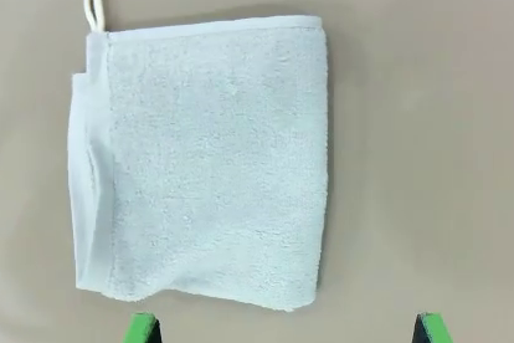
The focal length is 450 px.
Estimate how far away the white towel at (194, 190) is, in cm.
31.8
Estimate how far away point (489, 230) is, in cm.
27.3
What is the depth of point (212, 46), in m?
0.281
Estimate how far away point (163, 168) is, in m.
0.310
